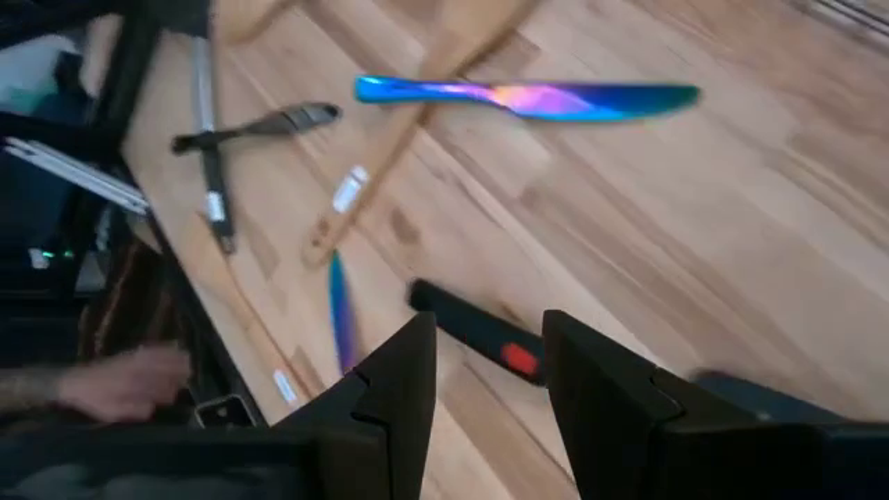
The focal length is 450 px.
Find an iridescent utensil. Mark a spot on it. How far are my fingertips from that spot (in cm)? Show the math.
Where the fingertips would meet: pixel (496, 328), depth ≈ 10.9 cm
Iridescent utensil: pixel (553, 102), depth ≈ 26.4 cm
Ahead = object depth - fingertip depth = 26.4 - 10.9 = 15.5 cm
Right of the fingertips ≈ 4.9 cm
Down from the fingertips ≈ -10.6 cm
Total distance = √(ahead² + right² + down²) = √(15.5² + 4.9² + (-10.6)²) = 19.4 cm
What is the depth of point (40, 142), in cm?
53.5
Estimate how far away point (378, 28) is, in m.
0.343
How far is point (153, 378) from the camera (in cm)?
43.4
